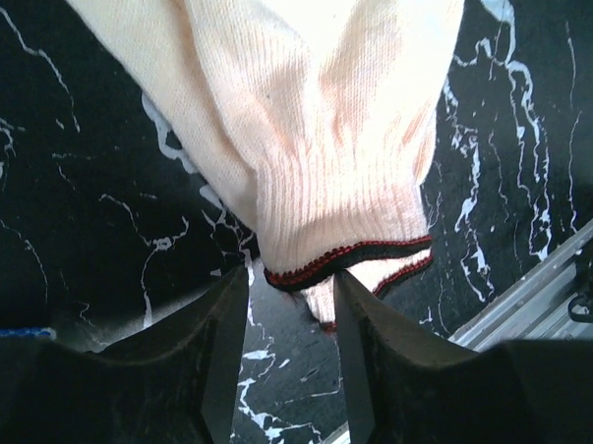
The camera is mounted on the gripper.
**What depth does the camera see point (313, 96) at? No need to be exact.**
Approximately 5 in.

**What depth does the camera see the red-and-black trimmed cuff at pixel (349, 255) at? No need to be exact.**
Approximately 6 in.

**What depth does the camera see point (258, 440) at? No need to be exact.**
Approximately 8 in.

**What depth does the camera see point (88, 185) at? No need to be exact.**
Approximately 5 in.

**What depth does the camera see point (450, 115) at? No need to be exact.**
Approximately 8 in.

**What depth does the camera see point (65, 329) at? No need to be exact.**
Approximately 5 in.

